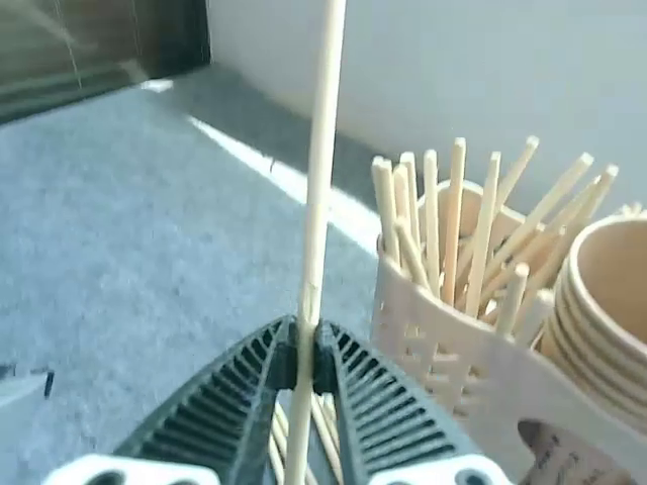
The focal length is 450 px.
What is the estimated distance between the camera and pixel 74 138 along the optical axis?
539 mm

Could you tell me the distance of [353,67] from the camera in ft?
1.749

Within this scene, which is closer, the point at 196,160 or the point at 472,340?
the point at 472,340

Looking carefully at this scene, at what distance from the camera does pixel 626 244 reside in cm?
17.7

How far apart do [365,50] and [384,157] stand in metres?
0.124

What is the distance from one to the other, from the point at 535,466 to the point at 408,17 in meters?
0.411

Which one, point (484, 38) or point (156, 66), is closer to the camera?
point (484, 38)

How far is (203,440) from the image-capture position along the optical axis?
83mm

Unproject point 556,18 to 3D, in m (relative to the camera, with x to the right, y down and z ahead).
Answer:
(0.177, -0.180, 0.365)

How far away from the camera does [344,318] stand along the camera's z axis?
368mm

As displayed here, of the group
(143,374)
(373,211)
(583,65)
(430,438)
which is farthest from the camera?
(373,211)

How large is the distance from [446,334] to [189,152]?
0.437m

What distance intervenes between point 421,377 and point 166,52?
64.7 cm

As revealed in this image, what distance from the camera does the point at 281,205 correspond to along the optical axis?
0.473m

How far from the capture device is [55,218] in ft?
1.423

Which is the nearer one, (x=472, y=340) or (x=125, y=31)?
(x=472, y=340)

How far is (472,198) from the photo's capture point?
0.751ft

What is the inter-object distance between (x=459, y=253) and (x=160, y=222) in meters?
0.305

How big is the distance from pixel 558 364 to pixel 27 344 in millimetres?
348

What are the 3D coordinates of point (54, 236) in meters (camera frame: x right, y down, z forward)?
(-0.256, -0.006, 0.416)

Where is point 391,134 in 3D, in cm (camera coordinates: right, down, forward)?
(6.7, -12.9, 54.2)

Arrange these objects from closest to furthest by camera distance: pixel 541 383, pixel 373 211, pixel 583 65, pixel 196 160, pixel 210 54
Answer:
pixel 541 383
pixel 583 65
pixel 373 211
pixel 196 160
pixel 210 54

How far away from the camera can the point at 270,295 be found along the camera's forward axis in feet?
1.247
